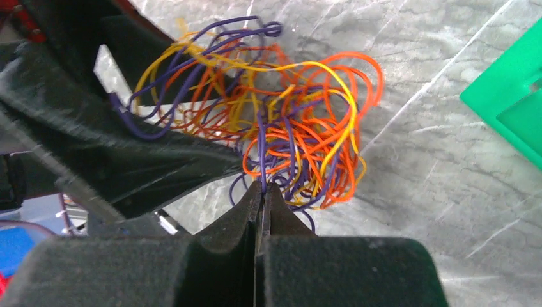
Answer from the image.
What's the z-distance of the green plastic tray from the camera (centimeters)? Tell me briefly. Its depth is about 9.6 cm.
